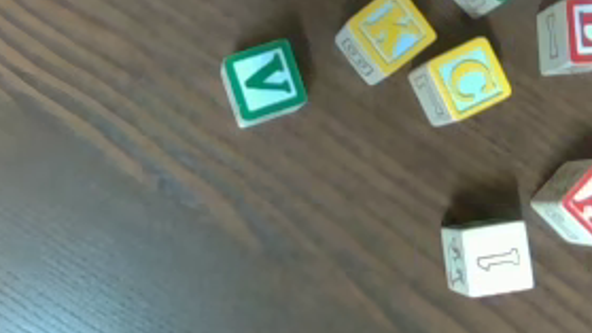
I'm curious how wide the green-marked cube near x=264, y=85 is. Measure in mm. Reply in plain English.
Probably around 33 mm.
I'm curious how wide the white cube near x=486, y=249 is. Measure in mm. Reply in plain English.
Probably around 35 mm.
